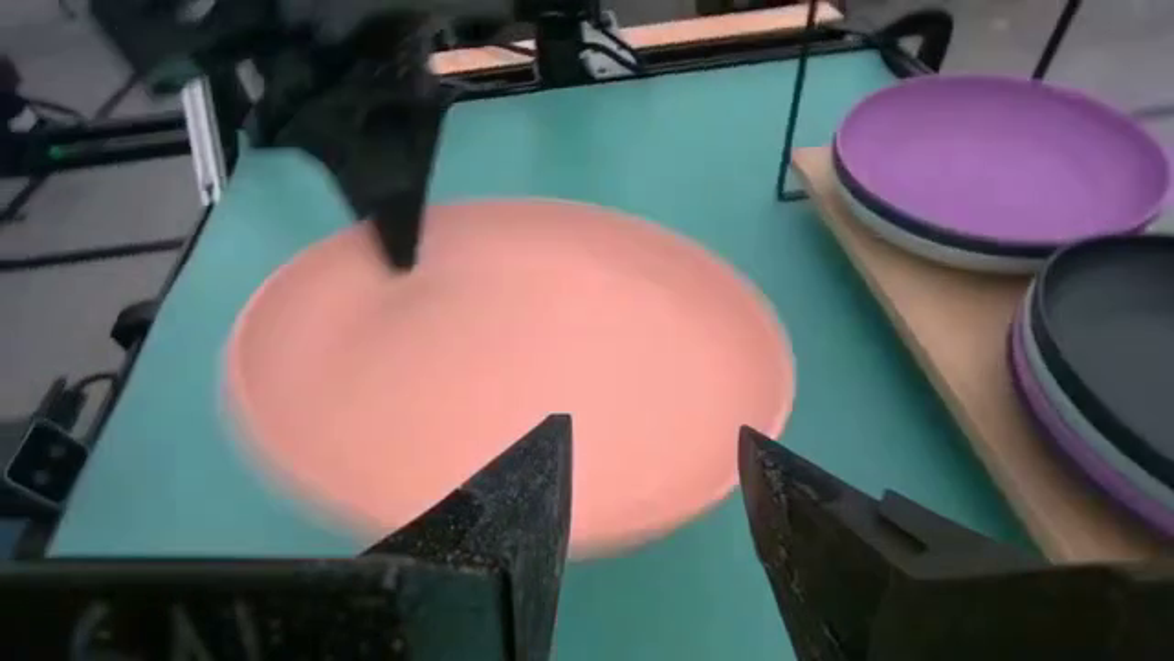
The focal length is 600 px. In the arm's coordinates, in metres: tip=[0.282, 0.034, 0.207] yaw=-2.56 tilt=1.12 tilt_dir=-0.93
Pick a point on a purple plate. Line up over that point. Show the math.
Purple plate: pixel (1000, 166)
Going straight down, the gripper lands: below the image
Error right in the image ≈ 0.243 m
Error up in the image ≈ 0.286 m
Image right, in the arm's axes = (cos(yaw), sin(yaw)) = (cos(-2.56), sin(-2.56)) = (-0.836, -0.549)
Image up, in the arm's axes = (-sin(yaw), cos(yaw)) = (0.549, -0.836)
Move = error right · image right + error up · image up = 0.243 · (-0.836, -0.549) + 0.286 · (0.549, -0.836) = (-0.046, -0.373) m
Goal = tip + move = (0.282, 0.034) + (-0.046, -0.373) = (0.236, -0.339) m
Distance to move = √((-0.046)² + (-0.373)²) = 0.376 m
Lined up already (within 0.02 m)? 0.376 ≥ 0.02, so no
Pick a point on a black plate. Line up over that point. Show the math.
Black plate: pixel (1119, 349)
Going straight down, the gripper lands: below the image
Error right in the image ≈ 0.226 m
Error up in the image ≈ 0.127 m
Image right, in the arm's axes = (cos(yaw), sin(yaw)) = (cos(-2.56), sin(-2.56)) = (-0.836, -0.549)
Image up, in the arm's axes = (-sin(yaw), cos(yaw)) = (0.549, -0.836)
Move = error right · image right + error up · image up = 0.226 · (-0.836, -0.549) + 0.127 · (0.549, -0.836) = (-0.119, -0.230) m
Goal = tip + move = (0.282, 0.034) + (-0.119, -0.230) = (0.163, -0.196) m
Distance to move = √((-0.119)² + (-0.230)²) = 0.259 m
Lined up already (within 0.02 m)? 0.259 ≥ 0.02, so no
